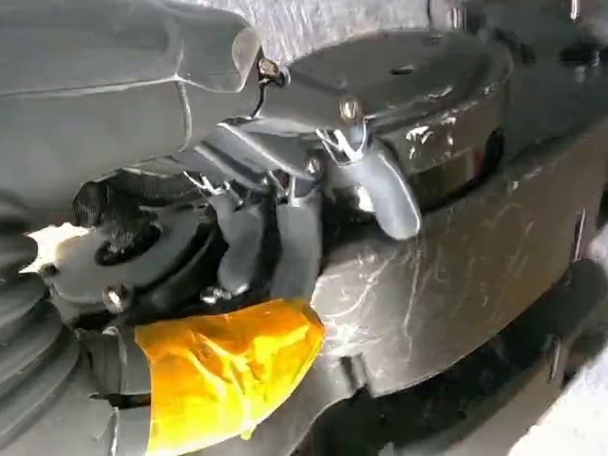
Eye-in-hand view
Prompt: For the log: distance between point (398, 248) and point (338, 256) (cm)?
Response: 2.2

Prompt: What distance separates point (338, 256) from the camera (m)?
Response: 0.136

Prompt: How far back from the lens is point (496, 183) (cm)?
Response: 15.4

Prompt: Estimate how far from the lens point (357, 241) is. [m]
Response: 0.138

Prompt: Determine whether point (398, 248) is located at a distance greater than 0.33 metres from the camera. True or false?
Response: false

